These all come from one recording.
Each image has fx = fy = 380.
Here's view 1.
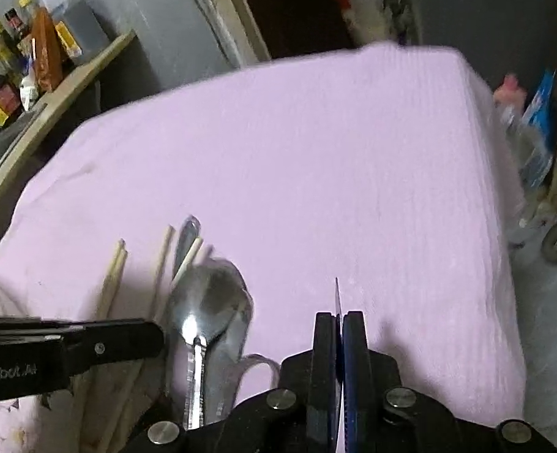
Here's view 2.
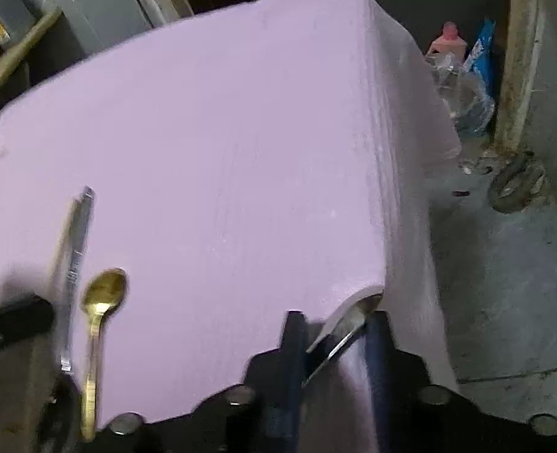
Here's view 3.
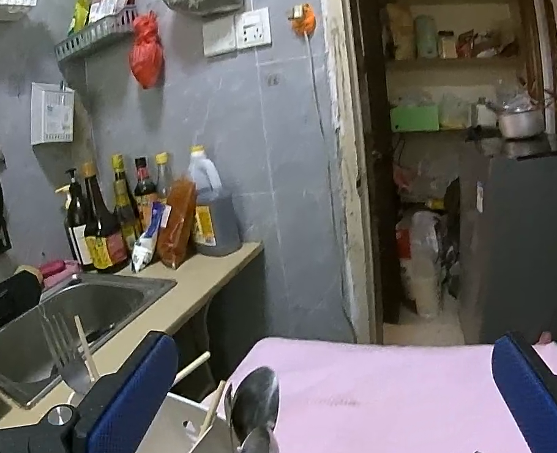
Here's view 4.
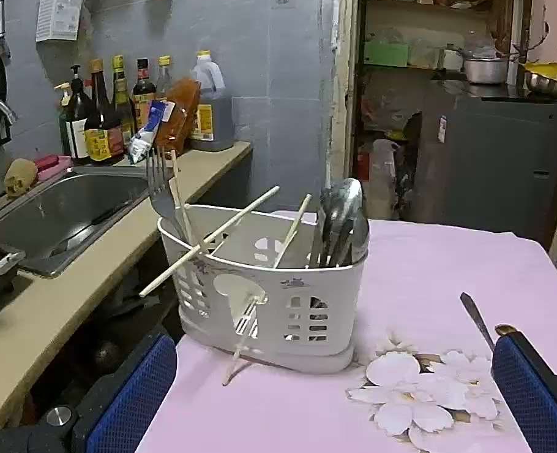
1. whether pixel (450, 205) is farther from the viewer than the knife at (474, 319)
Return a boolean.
true
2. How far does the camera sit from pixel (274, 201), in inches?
It's about 41.6 inches away.
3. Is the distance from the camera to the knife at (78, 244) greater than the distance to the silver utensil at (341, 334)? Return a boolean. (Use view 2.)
true
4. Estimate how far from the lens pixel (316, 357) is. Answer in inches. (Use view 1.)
Around 3.8 inches.
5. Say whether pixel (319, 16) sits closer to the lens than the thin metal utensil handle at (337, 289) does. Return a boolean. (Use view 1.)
false
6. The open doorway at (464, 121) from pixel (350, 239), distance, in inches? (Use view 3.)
roughly 51.9 inches
